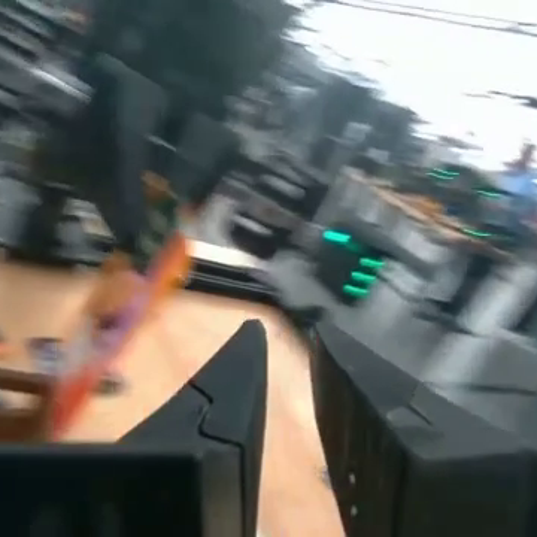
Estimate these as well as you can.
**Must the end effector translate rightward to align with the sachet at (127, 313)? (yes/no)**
No

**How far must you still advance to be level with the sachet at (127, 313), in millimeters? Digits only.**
35

